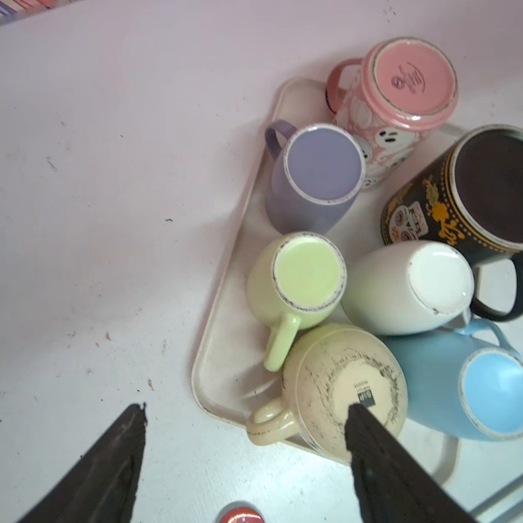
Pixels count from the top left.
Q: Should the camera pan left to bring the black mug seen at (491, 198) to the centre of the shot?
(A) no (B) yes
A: A
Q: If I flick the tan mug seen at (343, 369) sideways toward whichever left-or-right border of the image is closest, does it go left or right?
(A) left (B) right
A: B
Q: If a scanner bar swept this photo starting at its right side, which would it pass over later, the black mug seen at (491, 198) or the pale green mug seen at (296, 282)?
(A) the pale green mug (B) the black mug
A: A
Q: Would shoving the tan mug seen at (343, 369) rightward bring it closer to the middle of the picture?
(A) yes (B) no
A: B
